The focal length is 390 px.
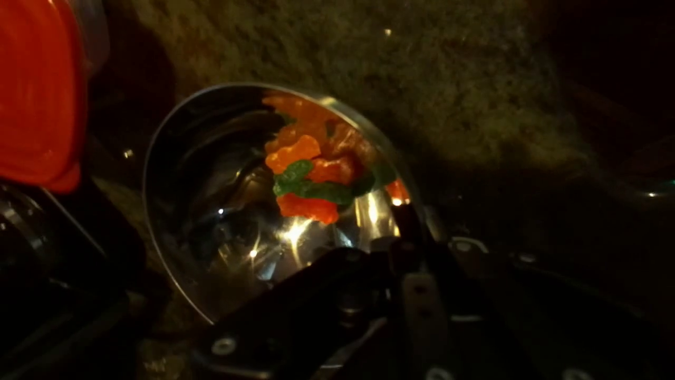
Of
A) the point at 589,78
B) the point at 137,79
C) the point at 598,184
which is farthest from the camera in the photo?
the point at 137,79

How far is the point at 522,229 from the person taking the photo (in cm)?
31.2

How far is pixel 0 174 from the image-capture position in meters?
0.309

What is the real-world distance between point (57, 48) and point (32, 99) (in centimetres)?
5.4

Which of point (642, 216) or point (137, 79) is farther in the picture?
point (137, 79)

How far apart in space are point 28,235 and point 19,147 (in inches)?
3.60

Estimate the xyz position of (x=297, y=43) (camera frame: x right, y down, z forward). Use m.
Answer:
(-0.031, -0.110, 0.289)

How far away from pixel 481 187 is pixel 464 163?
0.081ft

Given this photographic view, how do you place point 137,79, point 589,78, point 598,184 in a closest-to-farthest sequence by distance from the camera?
point 589,78
point 598,184
point 137,79

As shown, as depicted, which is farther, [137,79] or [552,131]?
[137,79]

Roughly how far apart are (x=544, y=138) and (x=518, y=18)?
85 millimetres

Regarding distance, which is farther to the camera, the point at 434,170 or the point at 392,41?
the point at 434,170

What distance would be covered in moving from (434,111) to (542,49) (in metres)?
0.079

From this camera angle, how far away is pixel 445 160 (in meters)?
0.302

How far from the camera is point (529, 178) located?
0.963ft

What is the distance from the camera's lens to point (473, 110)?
28.1cm

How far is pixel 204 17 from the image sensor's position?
0.295 meters

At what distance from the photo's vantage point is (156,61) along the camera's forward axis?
12.49 inches

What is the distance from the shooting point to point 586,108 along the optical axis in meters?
0.264

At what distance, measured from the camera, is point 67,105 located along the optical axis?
249mm

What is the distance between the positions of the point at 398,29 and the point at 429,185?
0.397 ft

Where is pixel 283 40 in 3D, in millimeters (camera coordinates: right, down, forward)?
(-41, -113, 290)

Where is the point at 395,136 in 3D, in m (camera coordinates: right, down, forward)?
(0.044, -0.043, 0.302)
